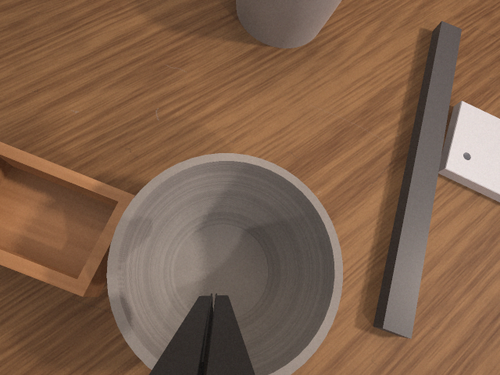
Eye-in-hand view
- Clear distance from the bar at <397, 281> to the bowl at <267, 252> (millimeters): 58
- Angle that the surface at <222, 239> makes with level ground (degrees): 0
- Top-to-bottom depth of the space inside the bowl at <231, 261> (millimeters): 53
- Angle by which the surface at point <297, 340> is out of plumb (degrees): 15
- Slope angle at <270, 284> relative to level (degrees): 60
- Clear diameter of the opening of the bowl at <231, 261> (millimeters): 100
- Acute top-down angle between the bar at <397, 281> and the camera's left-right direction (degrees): 71
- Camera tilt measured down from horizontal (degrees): 70
